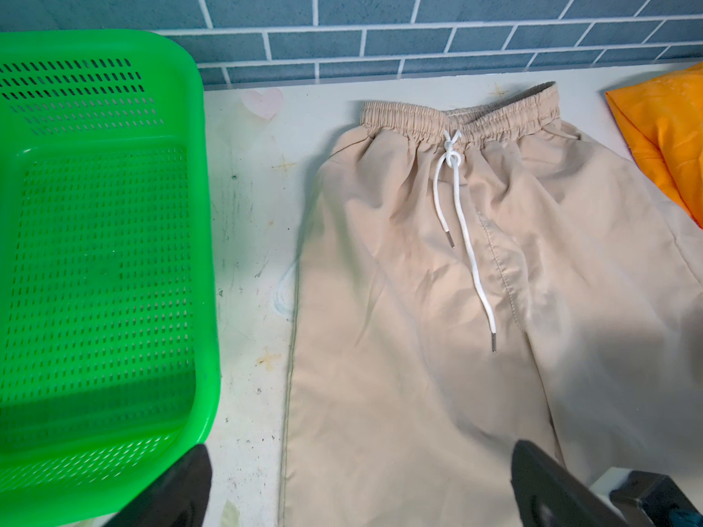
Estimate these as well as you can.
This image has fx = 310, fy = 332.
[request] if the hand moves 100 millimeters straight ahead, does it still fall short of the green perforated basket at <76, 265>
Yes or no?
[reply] yes
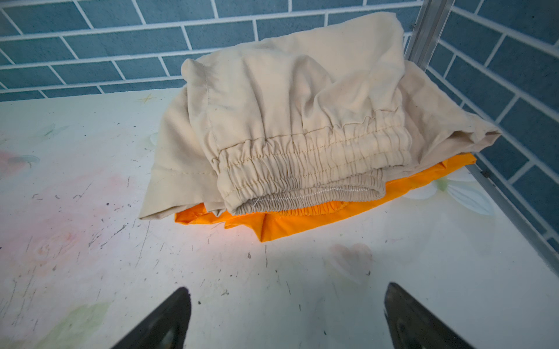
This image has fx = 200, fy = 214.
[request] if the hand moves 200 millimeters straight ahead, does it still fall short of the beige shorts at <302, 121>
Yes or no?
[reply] no
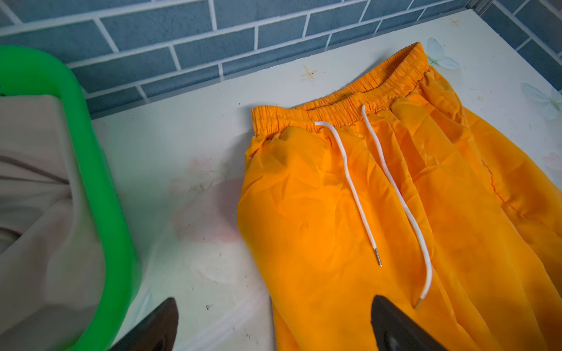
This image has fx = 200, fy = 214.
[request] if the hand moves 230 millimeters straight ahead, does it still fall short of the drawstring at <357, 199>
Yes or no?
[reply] no
